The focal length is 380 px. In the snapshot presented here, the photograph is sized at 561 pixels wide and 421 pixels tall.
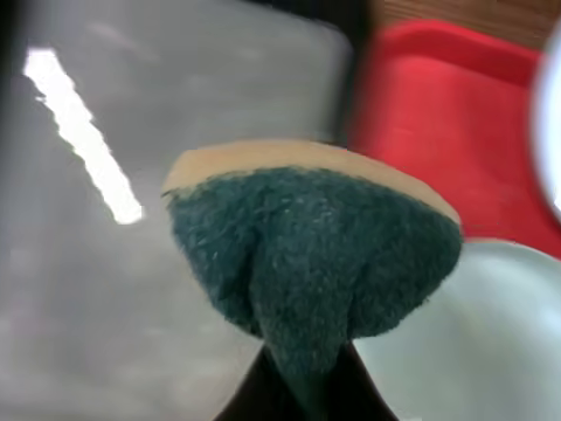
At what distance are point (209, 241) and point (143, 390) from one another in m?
0.167

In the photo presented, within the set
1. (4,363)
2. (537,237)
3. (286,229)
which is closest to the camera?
(286,229)

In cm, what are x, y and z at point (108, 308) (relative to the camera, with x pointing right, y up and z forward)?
(-8.9, -5.1, 20.4)

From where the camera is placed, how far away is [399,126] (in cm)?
21.8

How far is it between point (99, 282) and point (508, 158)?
245 mm

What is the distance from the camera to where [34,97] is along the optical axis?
20.5 centimetres

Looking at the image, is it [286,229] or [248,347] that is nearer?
[286,229]

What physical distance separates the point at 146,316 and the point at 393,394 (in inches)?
5.63

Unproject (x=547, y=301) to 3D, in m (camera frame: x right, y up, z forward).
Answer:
(0.160, -0.054, 0.213)

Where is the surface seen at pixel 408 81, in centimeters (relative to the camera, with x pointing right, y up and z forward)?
(7.6, 7.7, 21.9)

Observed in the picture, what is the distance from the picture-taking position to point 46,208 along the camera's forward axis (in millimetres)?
204

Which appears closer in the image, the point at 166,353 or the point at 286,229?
the point at 286,229

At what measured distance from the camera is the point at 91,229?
205 millimetres

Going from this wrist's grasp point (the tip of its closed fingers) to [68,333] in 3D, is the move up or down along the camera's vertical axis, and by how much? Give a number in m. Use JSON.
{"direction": "down", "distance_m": 0.029}

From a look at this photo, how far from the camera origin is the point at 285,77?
21.4 cm

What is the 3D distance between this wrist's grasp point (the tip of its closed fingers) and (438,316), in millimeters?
149

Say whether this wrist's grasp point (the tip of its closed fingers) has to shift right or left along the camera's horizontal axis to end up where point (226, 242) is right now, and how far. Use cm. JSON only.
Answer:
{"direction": "left", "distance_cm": 1.7}

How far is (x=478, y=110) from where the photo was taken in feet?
0.727

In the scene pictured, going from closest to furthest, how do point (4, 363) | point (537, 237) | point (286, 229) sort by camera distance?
point (286, 229) < point (4, 363) < point (537, 237)

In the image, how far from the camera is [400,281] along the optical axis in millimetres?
77

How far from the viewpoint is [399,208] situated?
0.238 feet

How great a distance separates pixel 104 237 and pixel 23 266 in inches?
1.62

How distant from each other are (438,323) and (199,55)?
203 millimetres

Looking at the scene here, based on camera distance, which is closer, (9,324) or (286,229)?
(286,229)

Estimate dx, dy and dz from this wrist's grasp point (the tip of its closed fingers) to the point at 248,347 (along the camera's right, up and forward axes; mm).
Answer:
(-24, -41, 113)

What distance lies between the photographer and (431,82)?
220mm
